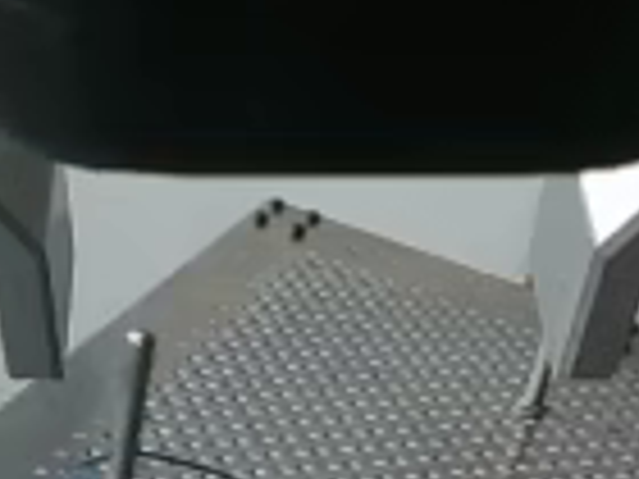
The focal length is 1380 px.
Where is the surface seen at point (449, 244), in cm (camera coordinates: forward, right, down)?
(152.0, 14.0, 0.5)

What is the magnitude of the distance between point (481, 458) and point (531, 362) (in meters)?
0.125

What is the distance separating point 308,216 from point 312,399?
0.249 meters

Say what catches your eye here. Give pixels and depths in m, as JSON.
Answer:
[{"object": "upright post", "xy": [120, 476], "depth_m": 0.578}]

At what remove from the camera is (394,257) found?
100.8 centimetres

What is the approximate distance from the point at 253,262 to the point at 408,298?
0.360ft

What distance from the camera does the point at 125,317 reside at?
862 millimetres

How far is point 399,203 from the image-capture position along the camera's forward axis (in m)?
1.528

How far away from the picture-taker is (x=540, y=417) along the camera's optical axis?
850 millimetres

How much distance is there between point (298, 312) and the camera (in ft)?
2.983

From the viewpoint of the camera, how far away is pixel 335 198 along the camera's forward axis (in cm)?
155.7

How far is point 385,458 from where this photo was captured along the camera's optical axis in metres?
0.782

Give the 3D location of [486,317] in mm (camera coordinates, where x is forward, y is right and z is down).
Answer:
(953, 113, 53)

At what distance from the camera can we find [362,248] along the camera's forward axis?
1013mm

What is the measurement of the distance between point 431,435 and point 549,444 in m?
0.073
